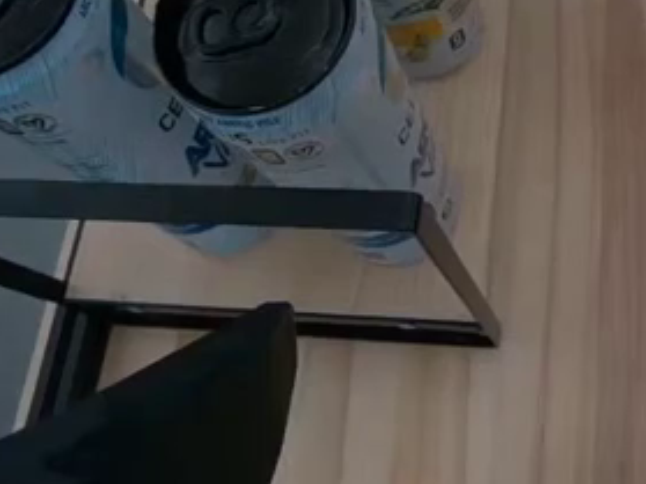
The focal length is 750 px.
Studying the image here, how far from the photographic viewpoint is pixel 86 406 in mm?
78

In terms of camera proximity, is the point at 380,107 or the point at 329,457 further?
the point at 329,457

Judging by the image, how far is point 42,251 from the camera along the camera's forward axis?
0.391 m

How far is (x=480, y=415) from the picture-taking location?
33.8 cm

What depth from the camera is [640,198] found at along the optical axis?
343 millimetres

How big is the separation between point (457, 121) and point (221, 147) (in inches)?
4.37

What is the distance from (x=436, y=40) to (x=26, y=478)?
284 millimetres

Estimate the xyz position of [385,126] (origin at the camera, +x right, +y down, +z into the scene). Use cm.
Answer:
(1.9, -3.4, 21.9)

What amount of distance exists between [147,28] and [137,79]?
0.69 inches

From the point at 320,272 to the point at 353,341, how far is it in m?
0.051

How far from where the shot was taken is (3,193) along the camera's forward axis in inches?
8.98

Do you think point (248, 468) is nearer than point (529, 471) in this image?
Yes

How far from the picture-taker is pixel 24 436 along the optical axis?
0.073 metres

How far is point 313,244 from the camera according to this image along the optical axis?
342mm

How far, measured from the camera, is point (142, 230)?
37.4 centimetres

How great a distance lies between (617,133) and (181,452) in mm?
334

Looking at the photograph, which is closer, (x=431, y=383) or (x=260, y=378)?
(x=260, y=378)

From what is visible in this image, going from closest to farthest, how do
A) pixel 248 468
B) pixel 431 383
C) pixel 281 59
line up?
1. pixel 248 468
2. pixel 281 59
3. pixel 431 383

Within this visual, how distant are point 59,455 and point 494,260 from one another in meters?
0.310

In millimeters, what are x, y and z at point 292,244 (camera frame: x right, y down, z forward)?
(-12, 1, 346)

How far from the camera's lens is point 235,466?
8.7 centimetres

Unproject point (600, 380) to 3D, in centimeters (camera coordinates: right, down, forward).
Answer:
(12.5, 6.3, 32.3)

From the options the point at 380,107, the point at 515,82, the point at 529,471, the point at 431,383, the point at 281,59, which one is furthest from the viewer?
the point at 515,82
